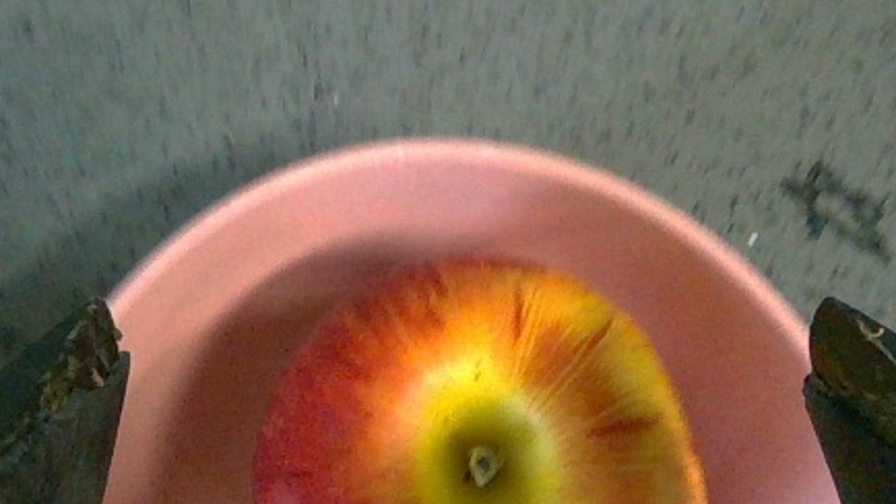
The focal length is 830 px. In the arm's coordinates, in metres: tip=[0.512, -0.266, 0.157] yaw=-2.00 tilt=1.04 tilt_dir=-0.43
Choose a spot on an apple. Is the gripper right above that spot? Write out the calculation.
Apple: pixel (480, 455)
Going straight down, the gripper lands at: (433, 354)
Offset right in the picture ~ 0.006 m
Offset up in the picture ~ -0.014 m
Picture right, in the arm's axes = (cos(yaw), sin(yaw)) = (cos(-2.00), sin(-2.00)) = (-0.416, -0.909)
Picture up, in the arm's axes = (-sin(yaw), cos(yaw)) = (0.909, -0.416)
Move = offset right * picture right + offset up * picture up = 0.006 * (-0.416, -0.909) + (-0.014) * (0.909, -0.416) = (-0.015, 0.000) m
Goal = tip + move = (0.512, -0.266) + (-0.015, 0.000) = (0.497, -0.266) m
Length of the move = sqrt((-0.015)**2 + 0.000**2) = 0.015 m
Lined up (within 0.02 m)? 0.015 < 0.02, so yes
